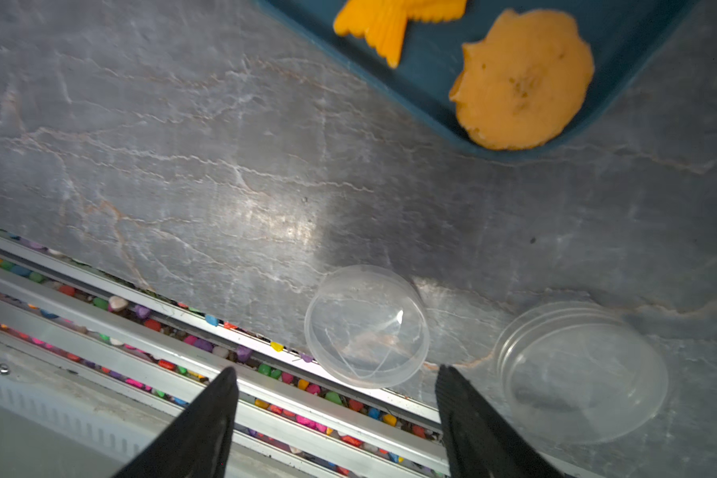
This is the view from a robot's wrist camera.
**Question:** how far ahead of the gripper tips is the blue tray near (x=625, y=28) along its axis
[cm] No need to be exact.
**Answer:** 5 cm

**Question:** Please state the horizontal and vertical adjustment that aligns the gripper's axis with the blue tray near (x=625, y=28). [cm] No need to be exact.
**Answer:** 10 cm right; 11 cm up

